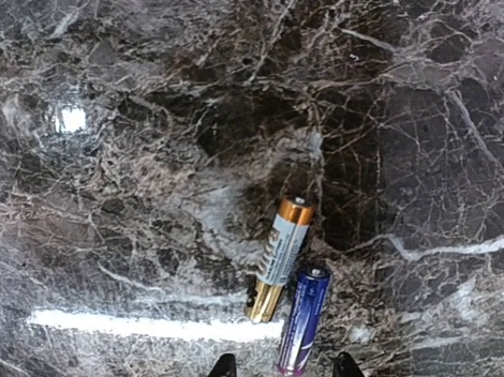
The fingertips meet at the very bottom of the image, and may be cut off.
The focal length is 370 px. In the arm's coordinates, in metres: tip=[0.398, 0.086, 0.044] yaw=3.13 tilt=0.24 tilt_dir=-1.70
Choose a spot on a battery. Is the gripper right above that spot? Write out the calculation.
Battery: at (313, 277)
Going straight down, the gripper lands at: (283, 324)
Error right in the picture ≈ 0.010 m
Error up in the picture ≈ 0.017 m
Picture right, in the arm's axes = (cos(yaw), sin(yaw)) = (cos(3.13), sin(3.13)) = (-1.000, 0.012)
Picture up, in the arm's axes = (-sin(yaw), cos(yaw)) = (-0.012, -1.000)
Move = error right × picture right + error up × picture up = 0.010 × (-1.000, 0.012) + 0.017 × (-0.012, -1.000) = (-0.010, -0.017) m
Target = tip + move = (0.398, 0.086) + (-0.010, -0.017) = (0.388, 0.069) m
Length of the move = √((-0.010)² + (-0.017)²) = 0.01972 m
Lined up (within 0.02 m)? 0.01972 < 0.02, so yes
